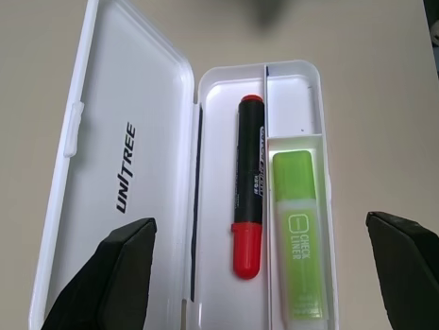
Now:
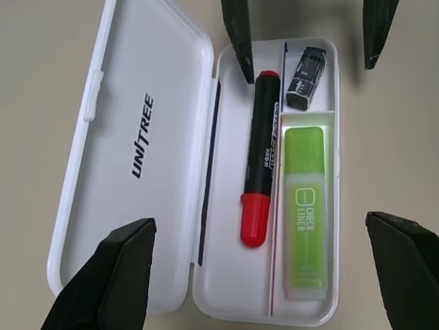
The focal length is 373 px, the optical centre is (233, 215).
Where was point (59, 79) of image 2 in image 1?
[29, 109]
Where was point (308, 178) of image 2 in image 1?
[299, 204]
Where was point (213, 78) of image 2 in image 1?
[195, 103]
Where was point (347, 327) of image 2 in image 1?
out of view
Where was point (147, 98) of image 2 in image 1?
[129, 128]
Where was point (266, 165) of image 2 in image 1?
[256, 191]
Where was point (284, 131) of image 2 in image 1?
[271, 156]
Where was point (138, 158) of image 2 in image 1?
[122, 191]
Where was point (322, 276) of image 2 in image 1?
[322, 306]
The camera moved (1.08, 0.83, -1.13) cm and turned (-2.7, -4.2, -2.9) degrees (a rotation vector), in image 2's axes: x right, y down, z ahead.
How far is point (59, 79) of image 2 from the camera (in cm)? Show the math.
Match in image 1: (29, 109)
Lens distortion: small
Without the rotation = (29, 109) rotated by (2.7, 4.2, 2.9) degrees = (66, 85)
Parallax in x = 66 − 59 = 7 px, too small to triangulate
Depth ≈ 31.9 cm
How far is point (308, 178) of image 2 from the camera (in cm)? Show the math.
Match in image 1: (299, 204)
Lens distortion: small
Without the rotation = (299, 204) rotated by (2.7, 4.2, 2.9) degrees = (329, 190)
Parallax in x = 329 − 308 = 21 px
Pixels from centre = 329 − 233 = 96 px
Depth = (focal length × move right − pixels from centre × move ahead) / parallax = (373 × 1.08 − 96 × (-1.13)) / 21 = (402.84 − (-108.48)) / 21 = 511.32 / 21 = 24.3 cm
